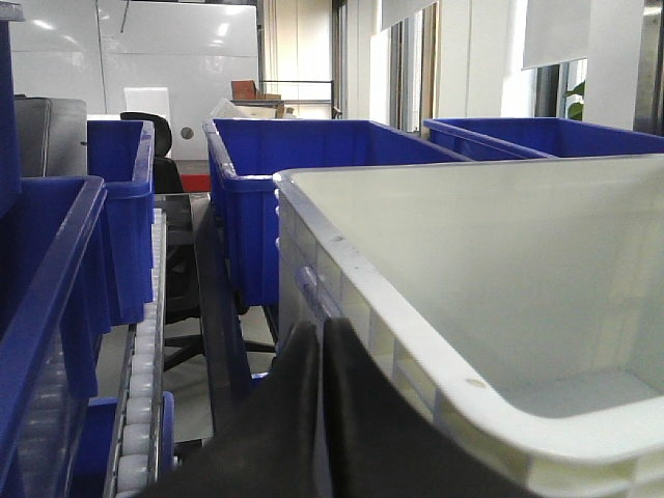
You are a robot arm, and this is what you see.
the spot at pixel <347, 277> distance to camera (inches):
9.0
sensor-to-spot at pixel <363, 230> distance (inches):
16.5
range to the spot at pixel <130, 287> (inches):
22.2
